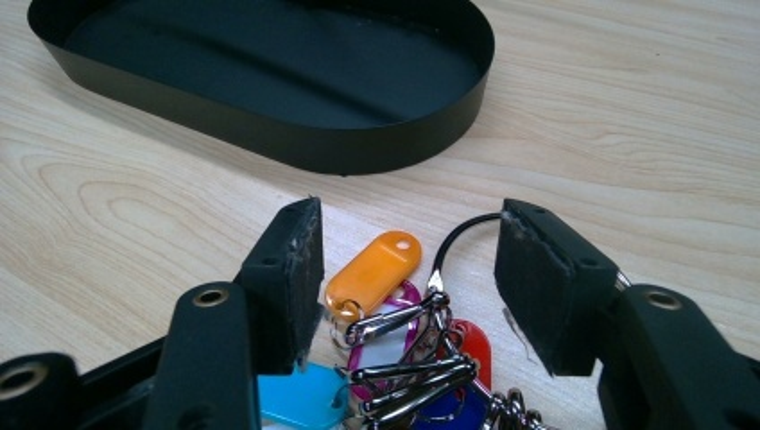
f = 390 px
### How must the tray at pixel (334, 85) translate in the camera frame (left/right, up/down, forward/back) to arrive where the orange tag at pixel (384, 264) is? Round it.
3 cm to the right, 10 cm down, 8 cm back

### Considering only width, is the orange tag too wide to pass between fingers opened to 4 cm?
no

